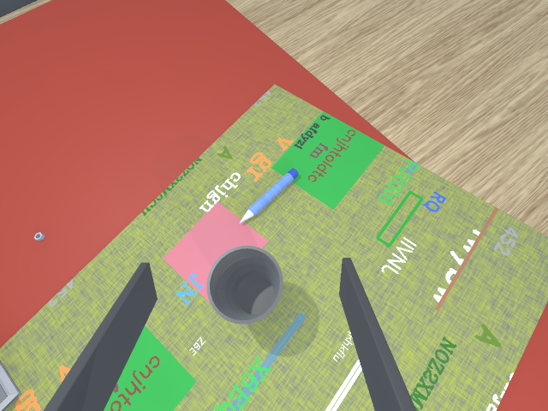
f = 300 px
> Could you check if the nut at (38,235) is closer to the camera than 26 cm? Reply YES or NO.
NO
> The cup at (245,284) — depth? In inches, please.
13.9
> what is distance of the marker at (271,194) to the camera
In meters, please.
0.390
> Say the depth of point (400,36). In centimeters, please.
149.4
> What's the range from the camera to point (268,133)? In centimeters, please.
44.6
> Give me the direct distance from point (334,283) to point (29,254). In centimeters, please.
39.6
